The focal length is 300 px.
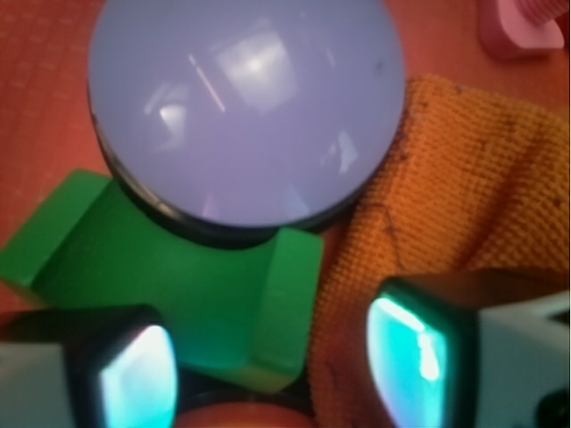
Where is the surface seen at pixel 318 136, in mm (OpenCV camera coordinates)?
(10, -18, 65)

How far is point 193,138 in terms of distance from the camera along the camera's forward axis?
62mm

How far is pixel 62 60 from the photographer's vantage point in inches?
3.63

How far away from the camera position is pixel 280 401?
74 millimetres

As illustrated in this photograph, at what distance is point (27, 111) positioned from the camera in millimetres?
91

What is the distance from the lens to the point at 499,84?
111mm

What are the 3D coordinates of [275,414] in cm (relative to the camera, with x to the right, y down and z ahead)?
(0.1, 4.9, 7.1)

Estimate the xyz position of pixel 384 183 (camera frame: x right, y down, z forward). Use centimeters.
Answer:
(2.9, -0.9, 7.5)

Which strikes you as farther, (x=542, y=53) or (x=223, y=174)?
(x=542, y=53)

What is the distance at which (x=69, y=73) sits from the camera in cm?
9.2

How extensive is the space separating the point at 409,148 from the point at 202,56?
0.05 metres

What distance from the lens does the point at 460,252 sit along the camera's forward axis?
0.229 ft

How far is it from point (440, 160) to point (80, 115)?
0.356 ft

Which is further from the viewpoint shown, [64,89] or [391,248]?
[64,89]

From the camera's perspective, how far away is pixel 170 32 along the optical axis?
0.06 metres

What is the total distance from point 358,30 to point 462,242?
5.7cm

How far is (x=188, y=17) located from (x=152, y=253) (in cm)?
5.4

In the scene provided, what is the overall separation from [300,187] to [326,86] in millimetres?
23

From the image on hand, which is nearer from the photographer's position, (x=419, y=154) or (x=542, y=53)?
(x=419, y=154)

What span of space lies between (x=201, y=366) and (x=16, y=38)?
0.12 metres

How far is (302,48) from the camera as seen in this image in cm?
6.4
